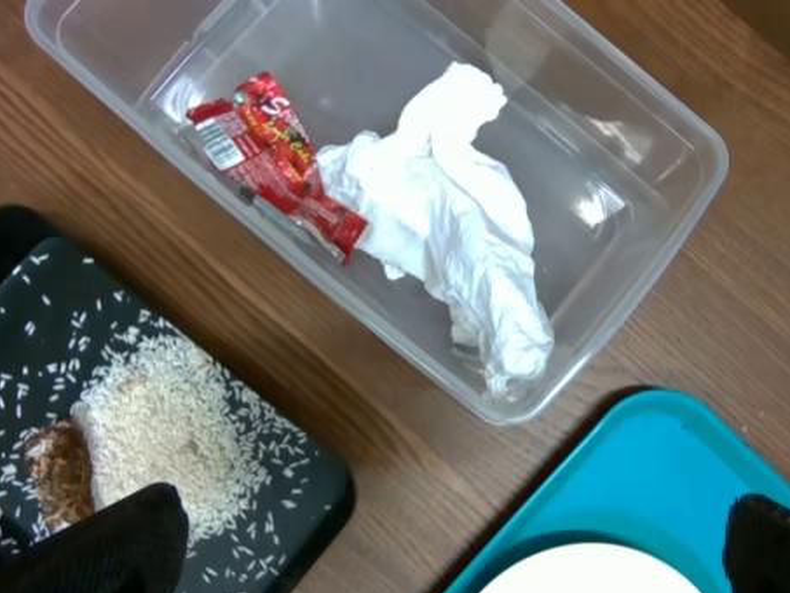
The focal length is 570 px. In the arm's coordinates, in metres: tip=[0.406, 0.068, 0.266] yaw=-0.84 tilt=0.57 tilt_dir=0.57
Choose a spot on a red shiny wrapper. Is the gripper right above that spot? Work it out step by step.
Red shiny wrapper: pixel (250, 129)
Going straight down, the gripper lands at: (413, 414)
Gap right in the picture ≈ -0.102 m
Gap up in the picture ≈ 0.172 m
Picture right, in the arm's axes = (cos(yaw), sin(yaw)) = (cos(-0.84), sin(-0.84)) = (0.667, -0.745)
Picture up, in the arm's axes = (-sin(yaw), cos(yaw)) = (0.745, 0.667)
Move = gap right · picture right + gap up · picture up = -0.102 · (0.667, -0.745) + 0.172 · (0.745, 0.667) = (0.060, 0.191) m
Target = tip + move = (0.406, 0.068) + (0.060, 0.191) = (0.466, 0.259) m
Distance to move = √(0.060² + 0.191²) = 0.200 m
Lined up (within 0.02 m)? 0.200 ≥ 0.02, so no
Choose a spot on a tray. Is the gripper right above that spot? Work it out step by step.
Tray: pixel (644, 489)
Going straight down, the gripper lands at: (413, 414)
Gap right in the picture ≈ 0.151 m
Gap up in the picture ≈ -0.047 m
Picture right, in the arm's axes = (cos(yaw), sin(yaw)) = (cos(-0.84), sin(-0.84)) = (0.667, -0.745)
Picture up, in the arm's axes = (-sin(yaw), cos(yaw)) = (0.745, 0.667)
Move = gap right · picture right + gap up · picture up = 0.151 · (0.667, -0.745) + (-0.047) · (0.745, 0.667) = (0.066, -0.144) m
Target = tip + move = (0.406, 0.068) + (0.066, -0.144) = (0.472, -0.076) m
Distance to move = √(0.066² + (-0.144)²) = 0.158 m
Lined up (within 0.02 m)? 0.158 ≥ 0.02, so no
